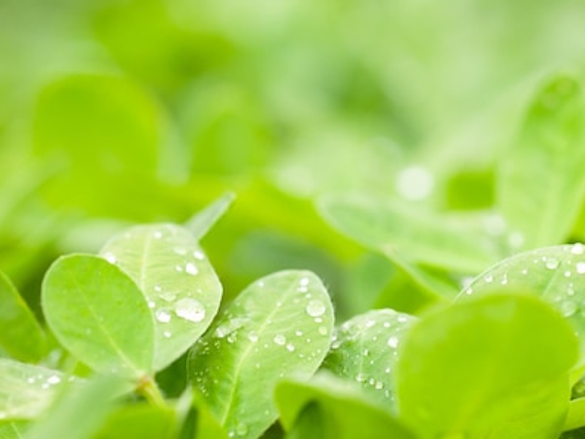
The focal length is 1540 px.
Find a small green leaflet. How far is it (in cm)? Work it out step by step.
Location: (550, 161)
Edge pixels: (526, 247), (573, 76)
Size in pixels = √((573 − 526)² + (247 − 76)²) = 177 px
True size ≈ 2.4 cm
Distance from the camera = focal length × true size / size in pixels = 1540 × 2.4 / 177 = 20.9 cm
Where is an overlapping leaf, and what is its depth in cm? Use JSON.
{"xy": [563, 288], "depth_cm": 16.4}
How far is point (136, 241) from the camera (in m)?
0.177
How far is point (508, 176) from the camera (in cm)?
20.7
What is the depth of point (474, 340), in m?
0.148
